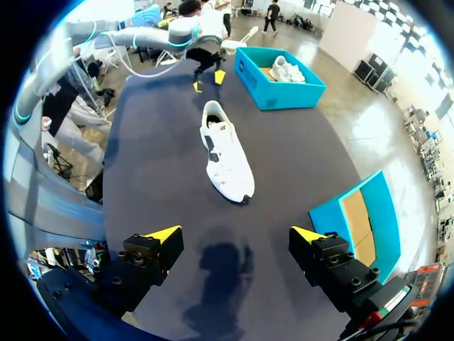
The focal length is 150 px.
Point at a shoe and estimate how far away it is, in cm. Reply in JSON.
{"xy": [229, 172], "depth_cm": 35.8}
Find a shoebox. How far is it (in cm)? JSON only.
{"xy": [272, 95], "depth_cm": 47.7}
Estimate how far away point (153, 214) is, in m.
0.366
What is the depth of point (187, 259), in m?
0.332
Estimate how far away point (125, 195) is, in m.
0.373
